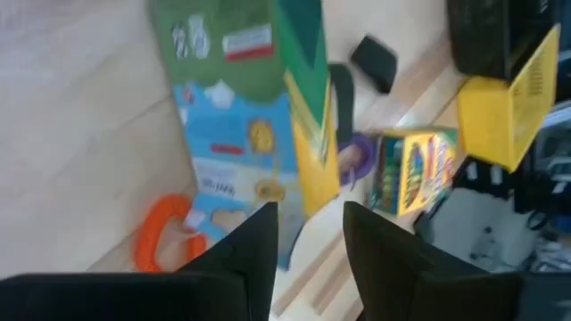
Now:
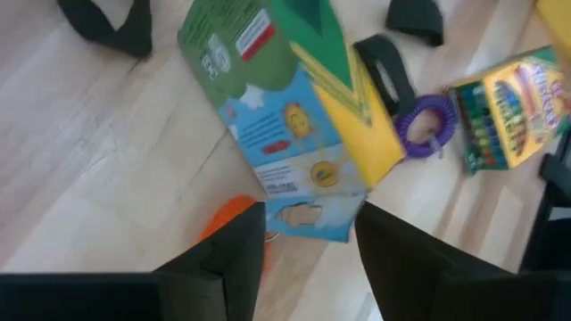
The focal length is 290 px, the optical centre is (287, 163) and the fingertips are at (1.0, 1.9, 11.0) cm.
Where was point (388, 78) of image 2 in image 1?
[336, 105]
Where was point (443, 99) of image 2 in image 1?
[371, 141]
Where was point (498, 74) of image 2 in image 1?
[417, 137]
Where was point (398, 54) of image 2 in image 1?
[352, 90]
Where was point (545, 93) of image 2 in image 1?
[441, 164]
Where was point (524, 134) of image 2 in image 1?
[416, 191]
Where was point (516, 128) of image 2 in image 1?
[413, 185]
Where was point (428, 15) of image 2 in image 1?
[388, 67]
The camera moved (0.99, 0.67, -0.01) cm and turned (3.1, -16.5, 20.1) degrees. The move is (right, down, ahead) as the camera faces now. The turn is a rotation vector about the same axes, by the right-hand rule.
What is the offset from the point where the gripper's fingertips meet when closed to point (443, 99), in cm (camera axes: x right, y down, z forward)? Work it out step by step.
In image 1: (371, 141)
Lens distortion: small, but the point shifts too little to triangulate reliably
Depth by eye: about 21.4 cm
Right of the camera: about 11.7 cm
Down from the camera: about -4.8 cm
From the fingertips = (right, down, depth) - fingertips = (11.7, -4.8, 21.4) - (1.0, 1.9, 11.0) = (10.7, -6.7, 10.4) cm
Would closing now pinch that exact spot? no
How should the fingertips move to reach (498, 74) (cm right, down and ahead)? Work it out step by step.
In image 1: (417, 137)
Lens distortion: small, but the point shifts too little to triangulate reliably
Depth by eye: about 21.1 cm
Right of the camera: about 15.6 cm
Down from the camera: about -6.6 cm
From the fingertips = (right, down, depth) - fingertips = (15.6, -6.6, 21.1) - (1.0, 1.9, 11.0) = (14.6, -8.5, 10.1) cm
Would closing now pinch that exact spot? no
